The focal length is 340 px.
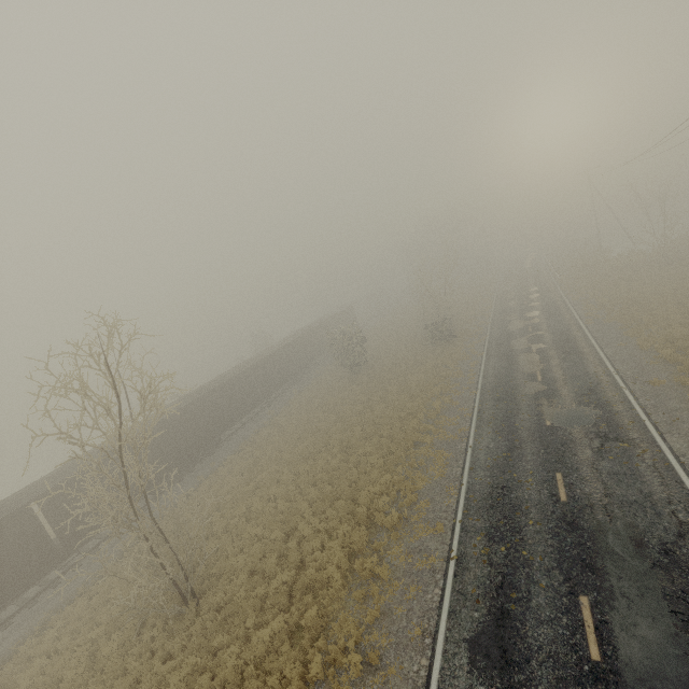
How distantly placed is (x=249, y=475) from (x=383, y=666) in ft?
50.8

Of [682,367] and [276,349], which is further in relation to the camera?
[276,349]

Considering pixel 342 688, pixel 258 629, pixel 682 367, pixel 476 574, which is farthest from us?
pixel 682 367

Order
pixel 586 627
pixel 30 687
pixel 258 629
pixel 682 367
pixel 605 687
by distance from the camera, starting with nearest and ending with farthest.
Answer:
pixel 605 687 → pixel 586 627 → pixel 258 629 → pixel 30 687 → pixel 682 367

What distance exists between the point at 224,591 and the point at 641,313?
30.9 m

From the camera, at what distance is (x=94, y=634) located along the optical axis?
45.9ft

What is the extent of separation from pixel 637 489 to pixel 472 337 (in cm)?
2356

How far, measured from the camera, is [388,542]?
13656 mm

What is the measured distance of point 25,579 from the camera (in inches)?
654

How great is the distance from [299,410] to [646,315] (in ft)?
90.8

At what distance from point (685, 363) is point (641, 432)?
6.00m

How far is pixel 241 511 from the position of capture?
19.0 meters

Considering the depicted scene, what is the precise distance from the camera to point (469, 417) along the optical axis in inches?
800

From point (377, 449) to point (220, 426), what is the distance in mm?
14546

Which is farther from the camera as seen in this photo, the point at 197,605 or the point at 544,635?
the point at 197,605

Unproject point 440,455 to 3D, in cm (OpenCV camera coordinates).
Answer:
(495, 572, 1769)

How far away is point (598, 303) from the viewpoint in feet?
102

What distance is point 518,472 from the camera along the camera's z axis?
14.4 meters

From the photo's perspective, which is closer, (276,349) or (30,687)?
(30,687)

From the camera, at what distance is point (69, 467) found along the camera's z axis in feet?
65.1

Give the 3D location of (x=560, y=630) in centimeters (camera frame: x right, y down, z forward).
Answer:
(542, 718, 866)

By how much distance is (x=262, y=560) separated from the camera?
606 inches
